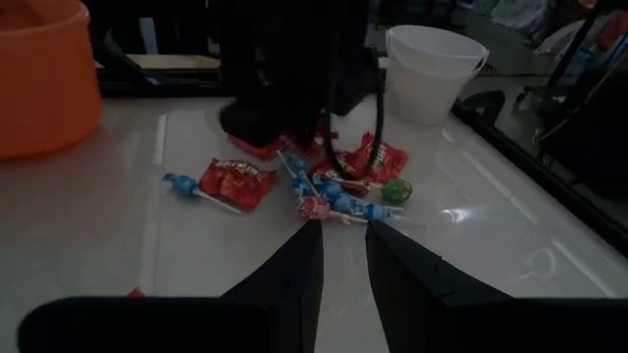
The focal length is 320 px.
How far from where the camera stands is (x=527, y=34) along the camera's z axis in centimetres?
388.2

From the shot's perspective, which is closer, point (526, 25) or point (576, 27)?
point (576, 27)

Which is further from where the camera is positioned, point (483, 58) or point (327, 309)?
point (483, 58)

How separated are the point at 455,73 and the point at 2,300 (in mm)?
545

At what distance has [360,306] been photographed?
262 mm

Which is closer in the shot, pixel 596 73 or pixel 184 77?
pixel 184 77

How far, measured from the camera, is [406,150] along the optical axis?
1.497ft

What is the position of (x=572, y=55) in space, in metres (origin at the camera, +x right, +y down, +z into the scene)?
(2.233, -1.073, 2.751)

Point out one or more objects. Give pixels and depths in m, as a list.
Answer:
- green sweet [394,189]: 0.354 m

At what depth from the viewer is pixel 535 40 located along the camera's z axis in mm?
3810

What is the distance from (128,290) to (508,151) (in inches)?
19.89

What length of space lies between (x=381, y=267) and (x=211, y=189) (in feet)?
0.900

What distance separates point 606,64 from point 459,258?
2358mm

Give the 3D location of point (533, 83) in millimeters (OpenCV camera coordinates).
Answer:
(2252, -983, 3280)

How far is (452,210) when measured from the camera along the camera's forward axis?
369 millimetres

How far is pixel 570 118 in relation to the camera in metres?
2.014

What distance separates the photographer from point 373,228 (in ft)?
0.325

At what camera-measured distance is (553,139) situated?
6.983 feet
